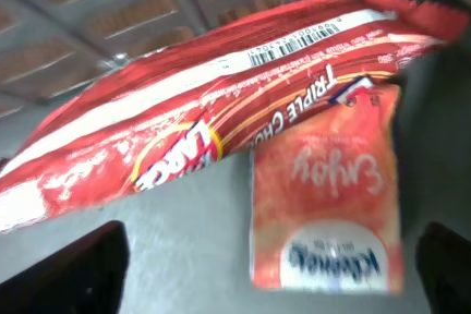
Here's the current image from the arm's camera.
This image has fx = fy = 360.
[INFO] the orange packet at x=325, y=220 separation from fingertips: 1.1 inches
